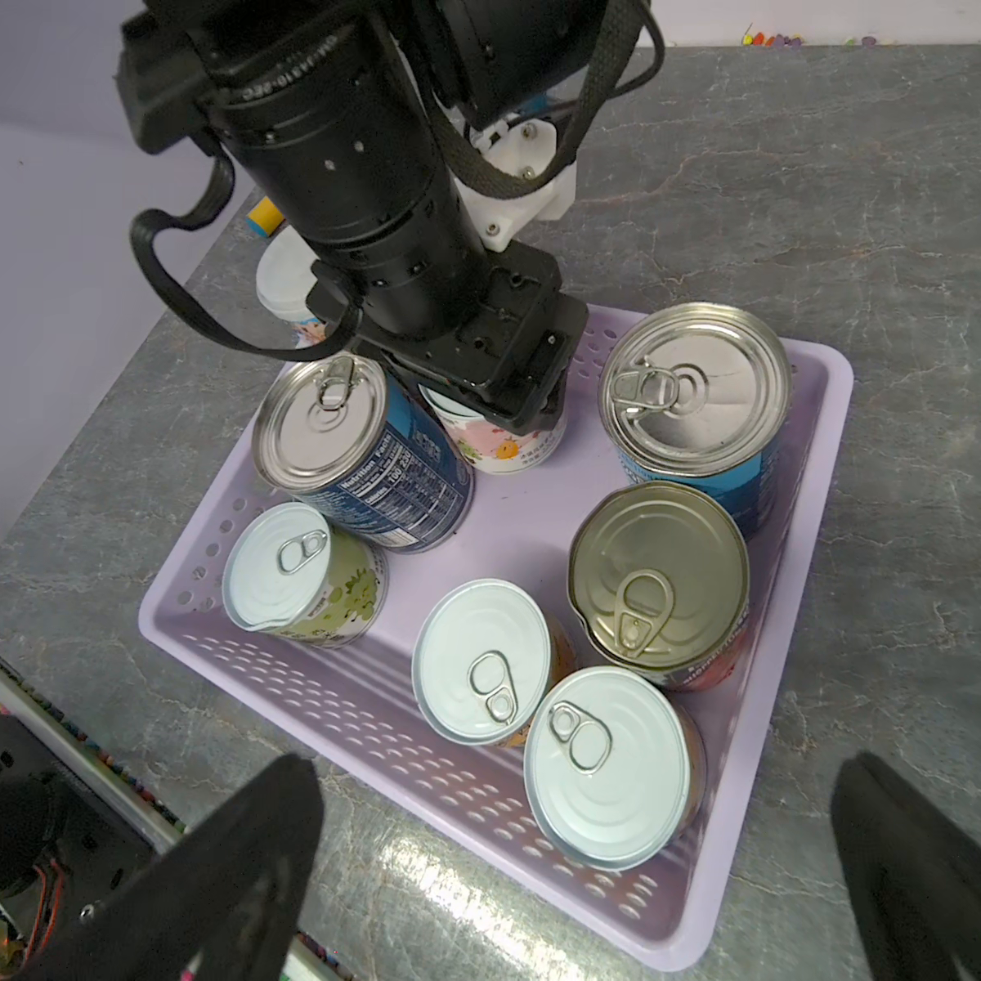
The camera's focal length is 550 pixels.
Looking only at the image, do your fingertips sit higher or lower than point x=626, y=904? Higher
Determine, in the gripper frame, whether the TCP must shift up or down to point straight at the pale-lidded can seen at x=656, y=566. Down
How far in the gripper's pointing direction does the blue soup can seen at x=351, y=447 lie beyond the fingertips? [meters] Roughly 0.200 m
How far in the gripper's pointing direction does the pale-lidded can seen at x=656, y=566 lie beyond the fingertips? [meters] Roughly 0.124 m
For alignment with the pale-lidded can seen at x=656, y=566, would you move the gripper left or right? Right
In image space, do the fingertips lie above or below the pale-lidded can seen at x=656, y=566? Below
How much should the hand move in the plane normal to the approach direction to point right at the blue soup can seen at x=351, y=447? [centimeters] Left 11.6 cm, then down 2.7 cm
